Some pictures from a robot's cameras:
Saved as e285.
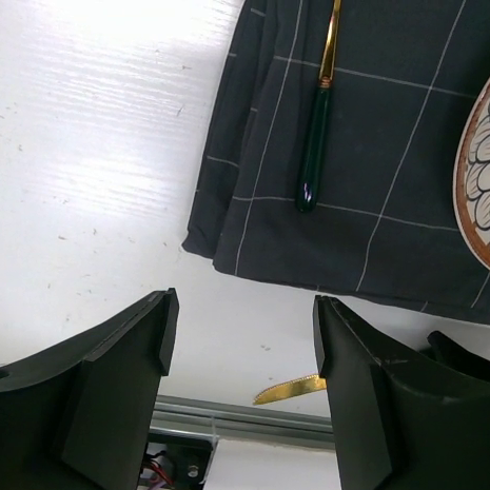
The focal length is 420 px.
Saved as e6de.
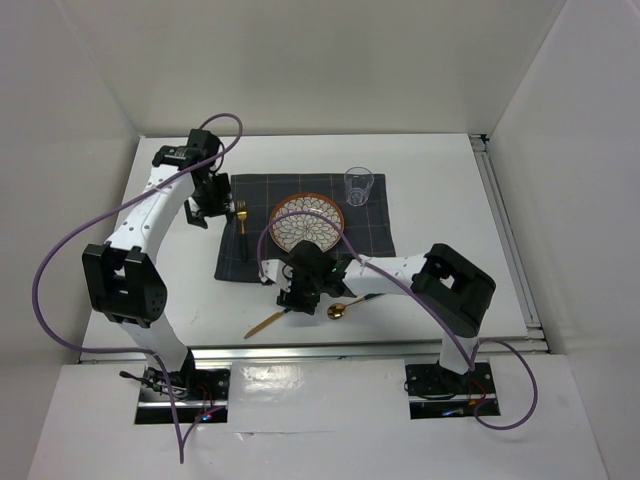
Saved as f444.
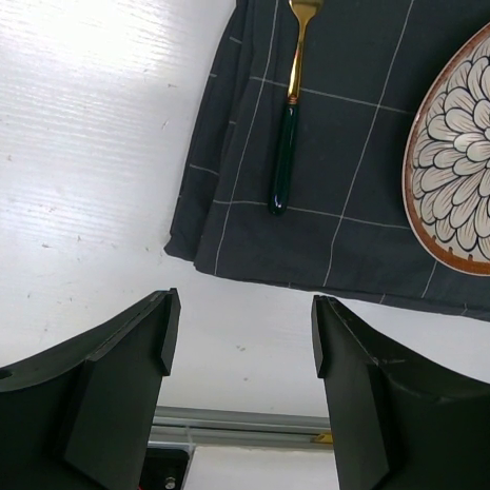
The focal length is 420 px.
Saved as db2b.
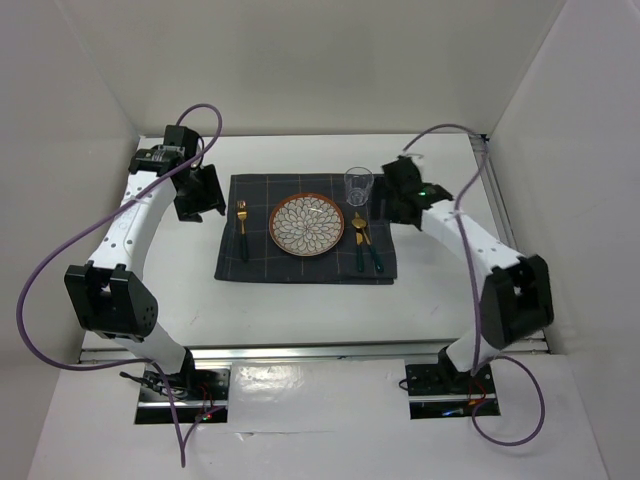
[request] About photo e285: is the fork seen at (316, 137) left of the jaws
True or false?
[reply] false
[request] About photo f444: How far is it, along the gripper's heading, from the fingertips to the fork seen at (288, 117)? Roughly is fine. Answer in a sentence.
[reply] For the fingertips to be even with the fork seen at (288, 117), the arm must advance 18 cm.
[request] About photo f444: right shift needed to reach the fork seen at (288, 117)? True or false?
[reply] true
